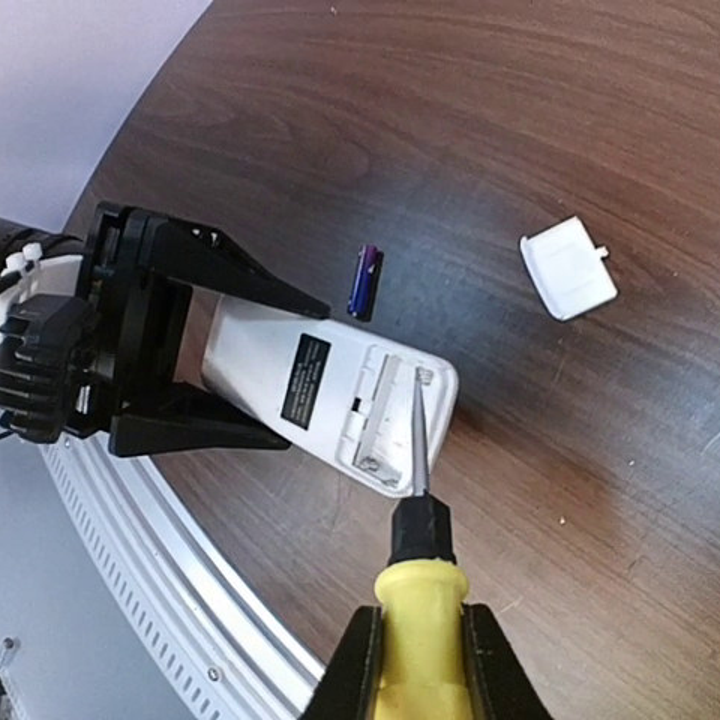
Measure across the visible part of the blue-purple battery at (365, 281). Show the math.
Physical span ≈ 4.4 cm
Opposite edges: (357, 318), (373, 246)
Apparent span = sqrt((373 - 357)^2 + (318 - 246)^2) = 74 px
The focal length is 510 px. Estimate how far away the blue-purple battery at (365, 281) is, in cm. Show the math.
Depth = focal length * physical span / apparent span = 510 * 4.4 / 74 = 30.3 cm
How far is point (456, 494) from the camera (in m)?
0.250
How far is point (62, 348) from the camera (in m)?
0.110
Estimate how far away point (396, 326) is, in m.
0.287
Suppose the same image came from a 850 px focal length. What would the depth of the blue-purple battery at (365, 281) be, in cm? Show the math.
Depth = focal length * physical span / apparent span = 850 * 4.4 / 74 = 50.5 cm
